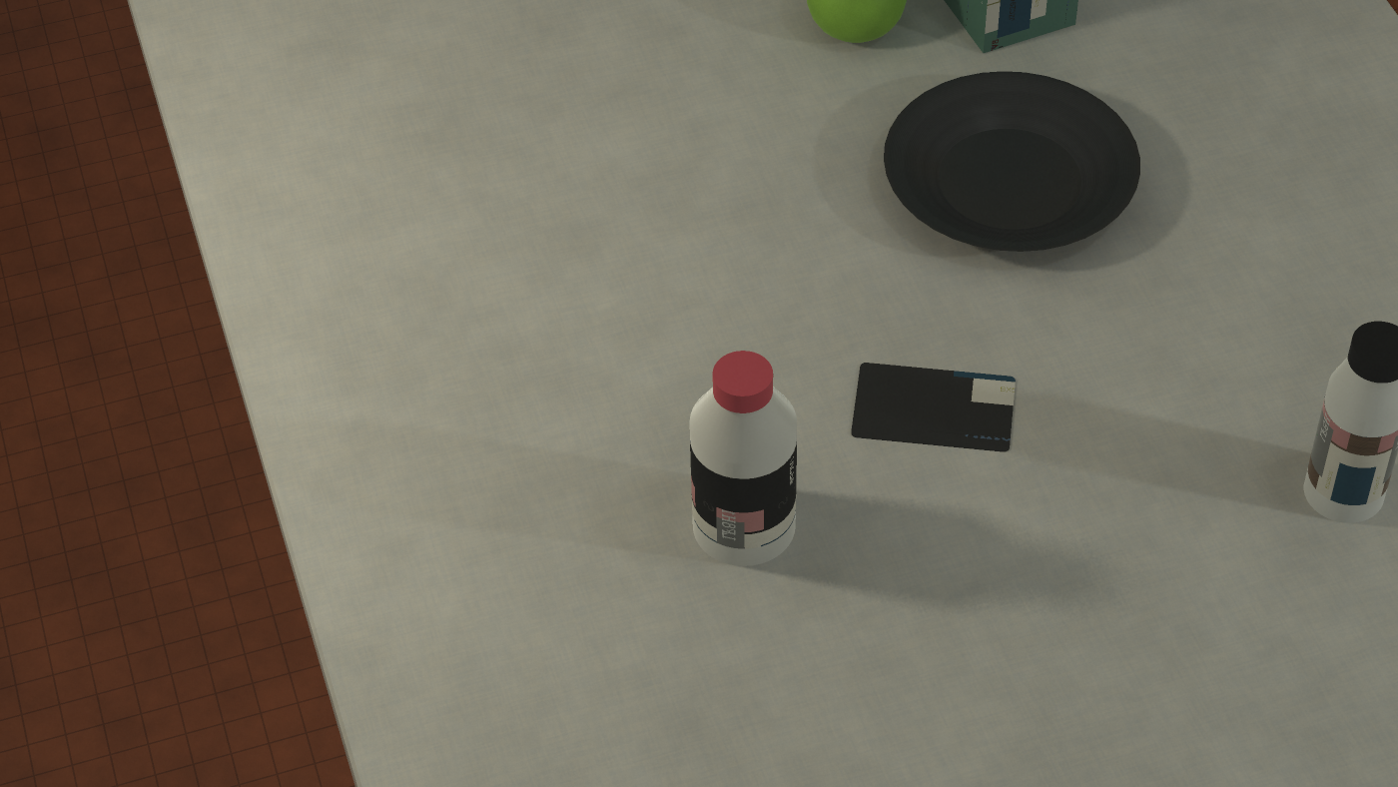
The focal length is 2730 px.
Query: Give me the range from the camera to the plate seen at (1012, 161). Answer in feet. Just the number.
Result: 5.3
Query: Estimate the distance between the camera and the card seen at (934, 406). Answer in feet. Just the number.
Result: 4.9
Query: What depth does the camera see the bottle seen at (743, 463) at in feet? Just the number.
Result: 4.5
Query: Estimate depth: the spot at pixel (277, 634). Answer in feet. Just the number.
Result: 8.0
Query: How much further away from here is the spot at pixel (29, 66) than the spot at pixel (966, 114) in feet? Just the number.
Result: 4.3
Query: In three-dimensional space, how far apart are the spot at pixel (29, 66) and the bottle seen at (743, 463) in feet? Just the number.
Result: 5.8
Query: Give the depth of the spot at pixel (744, 663) relative to the camera. Answer in feet. Just the number.
Result: 4.5
